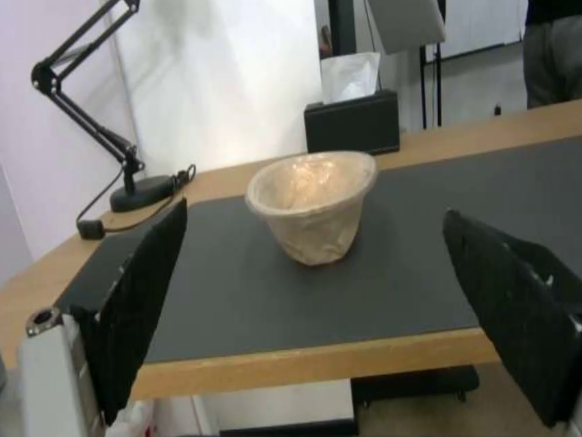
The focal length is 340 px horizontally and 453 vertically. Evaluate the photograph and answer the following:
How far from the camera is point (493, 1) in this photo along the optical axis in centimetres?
256.2

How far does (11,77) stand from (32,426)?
112.2 centimetres

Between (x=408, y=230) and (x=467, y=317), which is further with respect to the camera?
(x=408, y=230)

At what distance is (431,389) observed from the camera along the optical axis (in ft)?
4.021

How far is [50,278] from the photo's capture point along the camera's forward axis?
0.498 metres

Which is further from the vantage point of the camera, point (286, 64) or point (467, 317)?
point (286, 64)

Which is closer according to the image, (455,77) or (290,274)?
(290,274)

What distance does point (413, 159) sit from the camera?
643 mm

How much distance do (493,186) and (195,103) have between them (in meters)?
0.714

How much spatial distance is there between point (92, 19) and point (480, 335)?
81.5 centimetres

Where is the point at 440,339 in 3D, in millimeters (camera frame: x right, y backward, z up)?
(119, -264, -72)

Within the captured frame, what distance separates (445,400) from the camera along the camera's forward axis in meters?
1.214

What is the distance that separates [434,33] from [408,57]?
1.105 m

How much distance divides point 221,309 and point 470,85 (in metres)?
3.048

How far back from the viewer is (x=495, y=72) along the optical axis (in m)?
2.749

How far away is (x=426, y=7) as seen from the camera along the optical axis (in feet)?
5.565

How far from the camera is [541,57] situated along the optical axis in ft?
3.570

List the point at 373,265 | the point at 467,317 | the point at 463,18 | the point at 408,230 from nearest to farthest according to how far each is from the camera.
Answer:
the point at 467,317
the point at 373,265
the point at 408,230
the point at 463,18

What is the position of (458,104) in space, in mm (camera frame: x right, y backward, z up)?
(1425, -2843, 728)

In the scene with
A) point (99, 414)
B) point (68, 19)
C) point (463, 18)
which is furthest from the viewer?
point (463, 18)

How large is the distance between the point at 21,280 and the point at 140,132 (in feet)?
1.582

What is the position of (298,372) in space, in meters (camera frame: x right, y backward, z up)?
(0.007, -0.288, -0.100)

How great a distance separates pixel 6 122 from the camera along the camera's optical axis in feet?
2.980
